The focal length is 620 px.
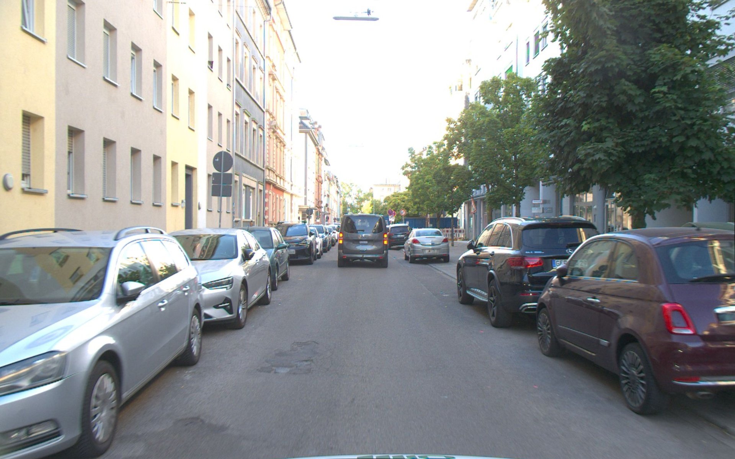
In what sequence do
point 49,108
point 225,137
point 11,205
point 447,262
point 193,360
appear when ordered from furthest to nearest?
point 225,137, point 447,262, point 49,108, point 11,205, point 193,360

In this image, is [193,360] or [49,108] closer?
[193,360]

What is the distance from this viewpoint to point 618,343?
18.8 ft

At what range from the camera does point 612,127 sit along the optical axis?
48.8ft

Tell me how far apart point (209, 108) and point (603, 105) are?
17852 millimetres

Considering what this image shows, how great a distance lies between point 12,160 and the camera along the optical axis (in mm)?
10881

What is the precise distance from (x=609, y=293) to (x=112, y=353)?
14.4 feet

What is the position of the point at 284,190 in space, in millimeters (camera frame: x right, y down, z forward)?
(-7435, -2791, 51480)

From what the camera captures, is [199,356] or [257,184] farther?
[257,184]

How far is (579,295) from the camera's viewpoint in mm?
6453

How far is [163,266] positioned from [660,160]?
1096 cm

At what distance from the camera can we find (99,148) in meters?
14.5

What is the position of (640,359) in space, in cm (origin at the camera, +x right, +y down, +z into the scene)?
(230, 110, 533)

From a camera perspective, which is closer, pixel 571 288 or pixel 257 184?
pixel 571 288

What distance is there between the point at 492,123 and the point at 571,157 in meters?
10.7

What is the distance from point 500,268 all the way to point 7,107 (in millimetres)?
8785

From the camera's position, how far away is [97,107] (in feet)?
47.3

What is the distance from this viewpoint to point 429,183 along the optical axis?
162 feet

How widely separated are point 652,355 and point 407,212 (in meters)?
66.5

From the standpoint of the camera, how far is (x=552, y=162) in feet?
50.2

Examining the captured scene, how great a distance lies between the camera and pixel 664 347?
4943 millimetres

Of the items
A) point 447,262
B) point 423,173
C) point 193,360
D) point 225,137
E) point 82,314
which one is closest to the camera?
point 82,314

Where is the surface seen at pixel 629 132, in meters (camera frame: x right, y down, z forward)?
(5.19, -1.79, 12.51)
